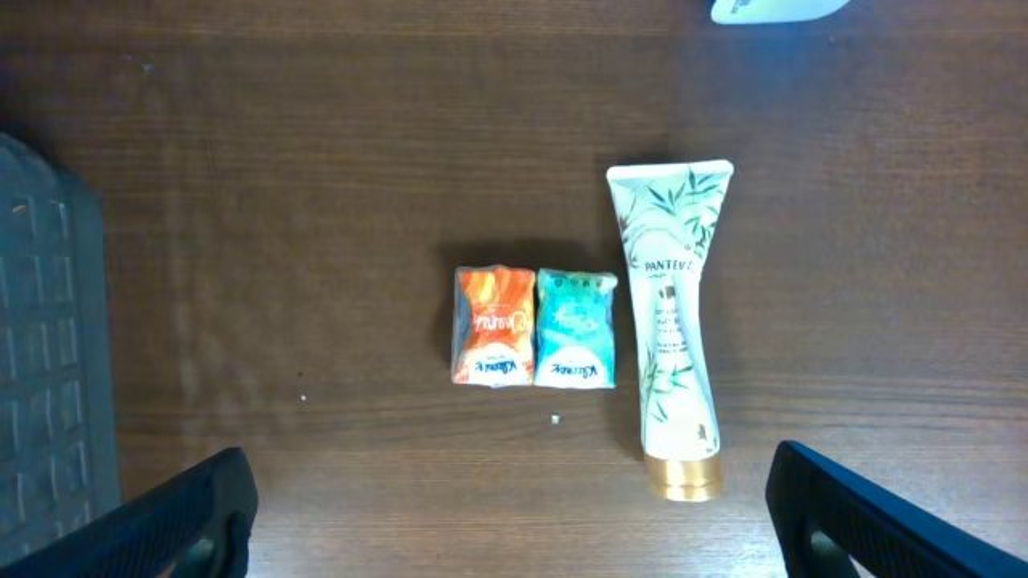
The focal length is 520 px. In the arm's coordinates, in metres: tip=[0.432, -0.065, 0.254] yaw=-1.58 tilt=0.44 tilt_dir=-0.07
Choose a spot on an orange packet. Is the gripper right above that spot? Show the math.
Orange packet: at (493, 307)
Going straight down, the gripper lands at: (503, 337)
Offset right in the picture ≈ -0.006 m
Offset up in the picture ≈ 0.019 m
Picture right, in the arm's axes = (cos(yaw), sin(yaw)) = (cos(-1.58), sin(-1.58)) = (-0.009, -1.000)
Picture up, in the arm's axes = (-sin(yaw), cos(yaw)) = (1.000, -0.009)
Move = offset right × picture right + offset up × picture up = -0.006 × (-0.009, -1.000) + 0.019 × (1.000, -0.009) = (0.019, 0.006) m
Target = tip + move = (0.432, -0.065) + (0.019, 0.006) = (0.451, -0.059) m
Length of the move = √(0.019² + 0.006²) = 0.01992 m
Lined up (within 0.02 m)? 0.01992 < 0.02, so yes
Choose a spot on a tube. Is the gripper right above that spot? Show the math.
Tube: at (669, 195)
Going straight down, the gripper lands at: (503, 337)
Offset right in the picture ≈ 0.102 m
Offset up in the picture ≈ 0.089 m
Picture right, in the arm's axes = (cos(yaw), sin(yaw)) = (cos(-1.58), sin(-1.58)) = (-0.009, -1.000)
Picture up, in the arm's axes = (-sin(yaw), cos(yaw)) = (1.000, -0.009)
Move = offset right × picture right + offset up × picture up = 0.102 × (-0.009, -1.000) + 0.089 × (1.000, -0.009) = (0.088, -0.103) m
Target = tip + move = (0.432, -0.065) + (0.088, -0.103) = (0.520, -0.168) m
Length of the move = √(0.088² + (-0.103)²) = 0.135 m
Lined up (within 0.02 m)? 0.135 ≥ 0.02, so no
